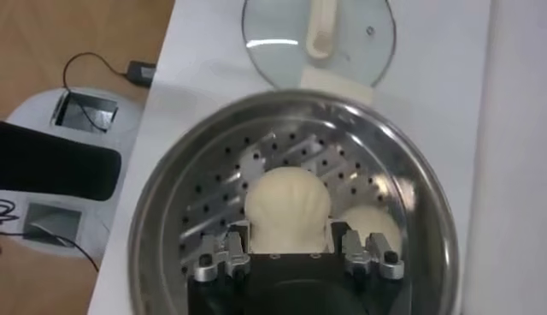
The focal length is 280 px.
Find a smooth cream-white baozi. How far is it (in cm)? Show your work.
Pixel: (287, 200)
Endpoints: (245, 210), (329, 210)
Size in the image = 329 - 245 = 84 px
Actual size: about 6.8 cm
Distance from the camera = focal length * actual size / size in the image = 280 * 6.8 / 84 = 22.7 cm
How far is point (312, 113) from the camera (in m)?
0.29
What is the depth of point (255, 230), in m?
0.22
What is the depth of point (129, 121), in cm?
95.8
